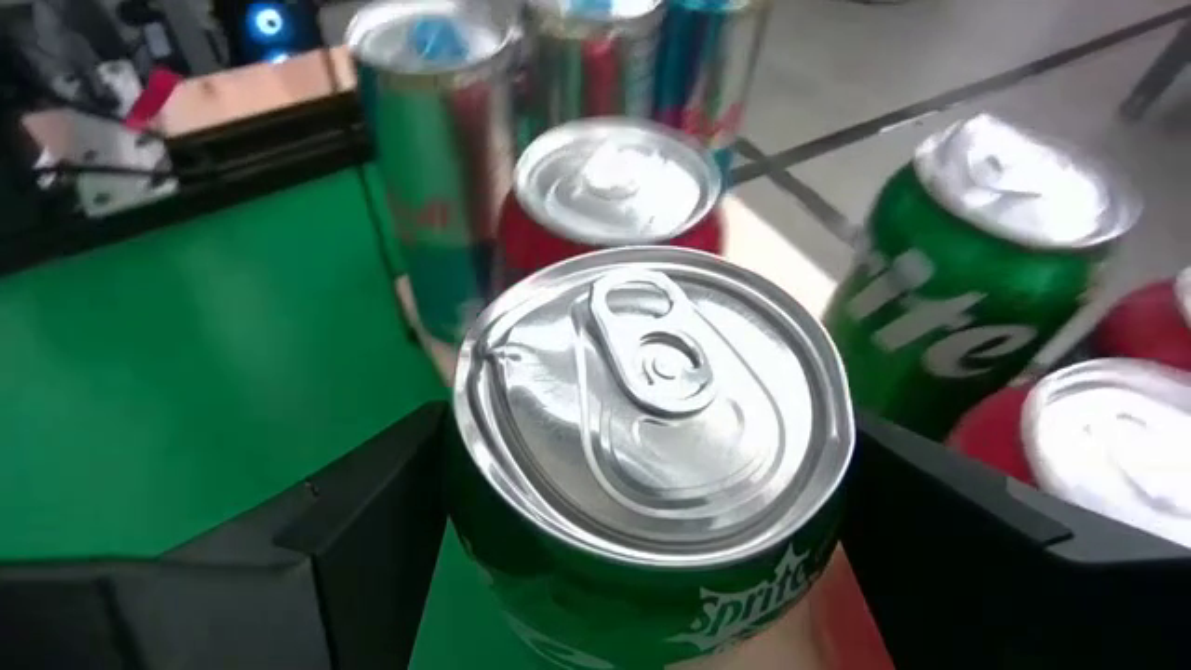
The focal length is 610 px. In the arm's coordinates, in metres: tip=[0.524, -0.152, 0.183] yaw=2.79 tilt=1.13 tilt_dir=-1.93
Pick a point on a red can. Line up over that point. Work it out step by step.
Red can: pixel (1143, 332)
Going straight down, the gripper lands at: (649, 432)
Gap right in the picture ≈ 0.129 m
Gap up in the picture ≈ 0.041 m
Picture right, in the arm's axes = (cos(yaw), sin(yaw)) = (cos(2.79), sin(2.79)) = (-0.939, 0.344)
Picture up, in the arm's axes = (-sin(yaw), cos(yaw)) = (-0.344, -0.939)
Move = gap right × picture right + gap up × picture up = 0.129 × (-0.939, 0.344) + 0.041 × (-0.344, -0.939) = (-0.135, 0.006) m
New position = tip + move = (0.524, -0.152) + (-0.135, 0.006) = (0.389, -0.146) m
Length of the move = √((-0.135)² + 0.006²) = 0.135 m
Lined up to begin with (within 0.02 m)? 0.135 ≥ 0.02, so no
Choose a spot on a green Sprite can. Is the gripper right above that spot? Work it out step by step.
Green Sprite can: pixel (998, 216)
Going straight down, the gripper lands at: (649, 432)
Gap right in the picture ≈ 0.100 m
Gap up in the picture ≈ 0.072 m
Picture right, in the arm's axes = (cos(yaw), sin(yaw)) = (cos(2.79), sin(2.79)) = (-0.939, 0.344)
Picture up, in the arm's axes = (-sin(yaw), cos(yaw)) = (-0.344, -0.939)
Move = gap right × picture right + gap up × picture up = 0.100 × (-0.939, 0.344) + 0.072 × (-0.344, -0.939) = (-0.119, -0.033) m
New position = tip + move = (0.524, -0.152) + (-0.119, -0.033) = (0.405, -0.185) m
Length of the move = √((-0.119)² + (-0.033)²) = 0.123 m
Lined up (within 0.02 m)? 0.123 ≥ 0.02, so no
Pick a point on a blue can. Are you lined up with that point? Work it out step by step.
Blue can: pixel (713, 28)
Going straight down, the gripper lands at: (649, 432)
Gap right in the picture ≈ 0.036 m
Gap up in the picture ≈ 0.177 m
Picture right, in the arm's axes = (cos(yaw), sin(yaw)) = (cos(2.79), sin(2.79)) = (-0.939, 0.344)
Picture up, in the arm's axes = (-sin(yaw), cos(yaw)) = (-0.344, -0.939)
Move = gap right × picture right + gap up × picture up = 0.036 × (-0.939, 0.344) + 0.177 × (-0.344, -0.939) = (-0.095, -0.154) m
New position = tip + move = (0.524, -0.152) + (-0.095, -0.154) = (0.429, -0.306) m
Length of the move = √((-0.095)² + (-0.154)²) = 0.181 m
Lined up (within 0.02 m)? 0.181 ≥ 0.02, so no
